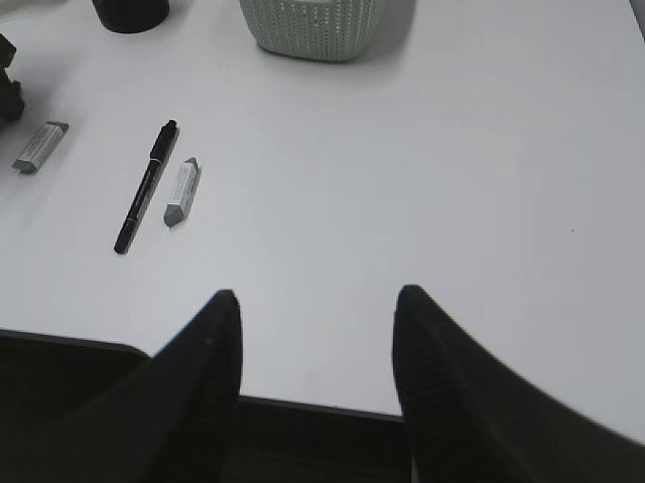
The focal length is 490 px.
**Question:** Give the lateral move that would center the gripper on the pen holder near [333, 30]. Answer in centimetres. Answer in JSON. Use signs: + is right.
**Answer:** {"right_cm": 2.1}

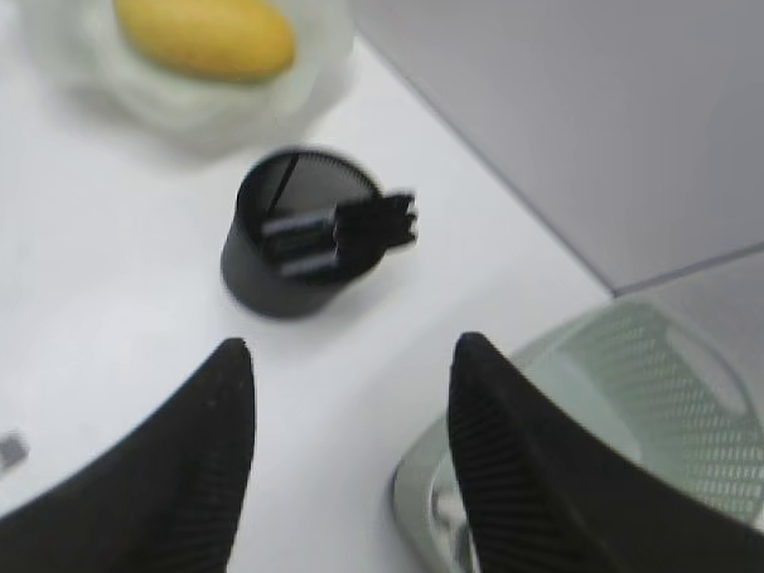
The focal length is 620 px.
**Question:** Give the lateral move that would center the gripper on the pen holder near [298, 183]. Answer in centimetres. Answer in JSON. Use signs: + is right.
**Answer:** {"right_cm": -2.9}

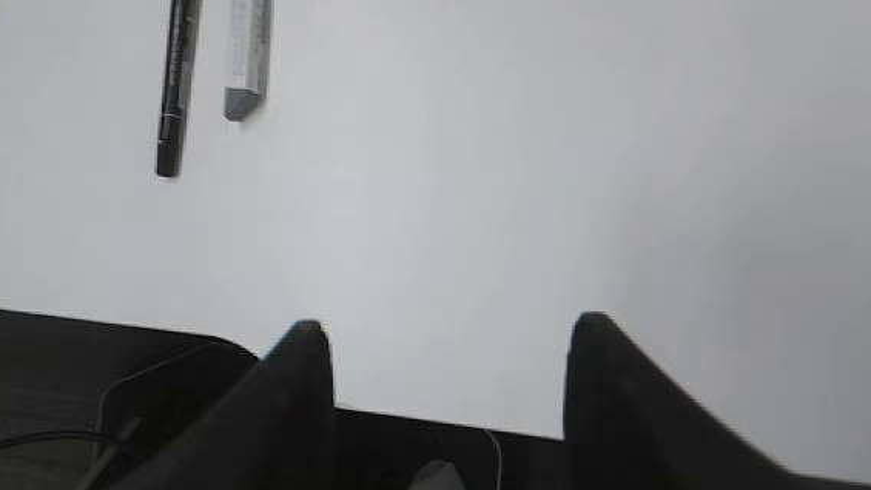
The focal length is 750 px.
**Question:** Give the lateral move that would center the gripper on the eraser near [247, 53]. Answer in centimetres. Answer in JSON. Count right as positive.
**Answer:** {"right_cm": -8.4}

